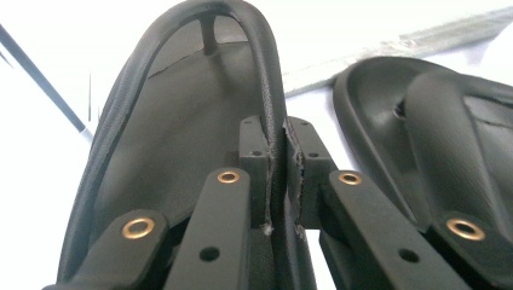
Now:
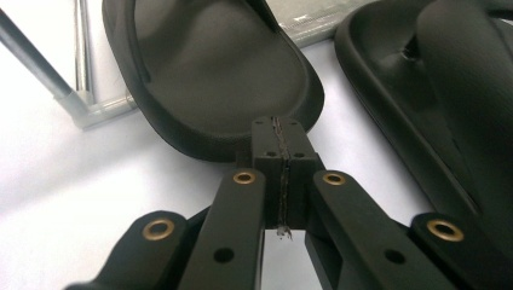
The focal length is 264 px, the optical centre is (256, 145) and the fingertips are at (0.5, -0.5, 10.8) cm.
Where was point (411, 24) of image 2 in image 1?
[405, 86]
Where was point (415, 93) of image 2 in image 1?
[402, 154]
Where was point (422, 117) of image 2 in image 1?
[406, 181]
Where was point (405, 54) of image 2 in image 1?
[397, 113]
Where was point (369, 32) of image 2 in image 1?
[366, 86]
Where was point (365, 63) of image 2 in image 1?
[360, 119]
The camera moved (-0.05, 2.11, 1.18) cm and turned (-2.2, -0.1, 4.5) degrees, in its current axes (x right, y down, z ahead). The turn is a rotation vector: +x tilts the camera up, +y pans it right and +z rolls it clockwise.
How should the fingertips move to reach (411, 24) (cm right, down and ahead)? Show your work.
In image 1: (405, 86)
Lens distortion: small
With the camera's turn undone = (405, 86) rotated by (2.2, 0.1, -4.5) degrees = (402, 63)
Parallax in y = 63 − 24 = 39 px
Pixels from centre = 63 − 145 = -82 px
Depth = (focal length × move down − pixels from centre × move ahead) ÷ parallax = (264 × 2.11 − (-82) × 1.18) ÷ 39 = (557.04 − (-96.76)) ÷ 39 = 653.8 ÷ 39 = 16.8 cm
Right of the camera ≈ 10.0 cm
Down from the camera ≈ -7.8 cm
From the fingertips = (right, down, depth) − fingertips = (10.0, -7.8, 16.8) − (0.5, -0.5, 10.8) = (9.5, -7.3, 6.0) cm
Would closing now pinch that exact spot? no
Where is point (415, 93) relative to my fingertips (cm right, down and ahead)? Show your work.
In image 1: (402, 154)
Lens distortion: small
With the camera's turn undone = (402, 154) rotated by (2.2, 0.1, -4.5) degrees = (402, 132)
Parallax in y = 132 − 93 = 39 px
Pixels from centre = 132 − 145 = -13 px
Depth = (focal length × move down − pixels from centre × move ahead) ÷ parallax = (264 × 2.11 − (-13) × 1.18) ÷ 39 = (557.04 − (-15.34)) ÷ 39 = 572.38 ÷ 39 = 14.7 cm
Right of the camera = (x − centre x) × depth ÷ focal length = (415 − 256) × 14.7 ÷ 264 = 8.9 cm
Down from the camera = (y − centre y) × depth ÷ focal length = (93 − 145) × 14.7 ÷ 264 = -2.9 cm
From the fingertips = (right, down, depth) − fingertips = (8.9, -2.9, 14.7) − (0.5, -0.5, 10.8) = (8.4, -2.4, 3.9) cm
Would closing now pinch that exact spot? no
